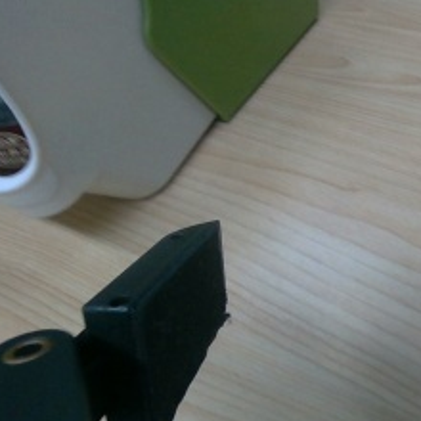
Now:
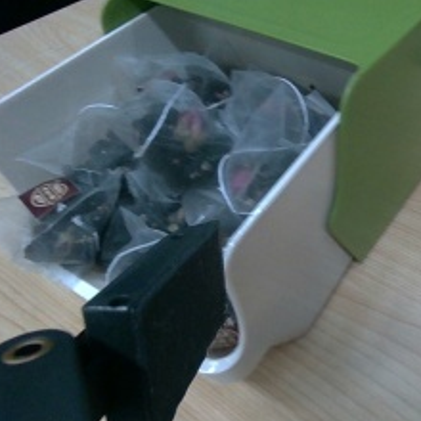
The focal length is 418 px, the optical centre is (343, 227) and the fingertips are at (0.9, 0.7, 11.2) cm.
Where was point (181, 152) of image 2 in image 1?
out of view
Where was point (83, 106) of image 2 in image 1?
out of view
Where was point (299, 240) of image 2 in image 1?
[109, 48]
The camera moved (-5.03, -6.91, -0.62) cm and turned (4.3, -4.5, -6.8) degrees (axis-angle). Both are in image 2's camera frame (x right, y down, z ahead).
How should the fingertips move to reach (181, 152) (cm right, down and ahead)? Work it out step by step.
Match in image 1: out of view, so can't triangulate
Estimated depth ≈ 17.2 cm
Right of the camera = (x − centre x) × depth ÷ focal length = (181 − 343) × 17.2 ÷ 418 = -6.7 cm
Down from the camera = (y − centre y) × depth ÷ focal length = (152 − 227) × 17.2 ÷ 418 = -3.1 cm
Offset = (right, down, depth) − fingertips = (-6.7, -3.1, 17.2) − (0.9, 0.7, 11.2) = (-7.6, -3.8, 6.0) cm
If I closed now, would that point be between the fingertips? no
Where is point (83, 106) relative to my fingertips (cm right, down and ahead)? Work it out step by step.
Match in image 1: out of view, so can't triangulate
Estimated depth ≈ 19.9 cm
Right of the camera ≈ -12.6 cm
Down from the camera ≈ -5.8 cm
Offset = (right, down, depth) − fingertips = (-12.6, -5.8, 19.9) − (0.9, 0.7, 11.2) = (-13.5, -6.5, 8.7) cm
If I closed now, would that point be between the fingertips? no
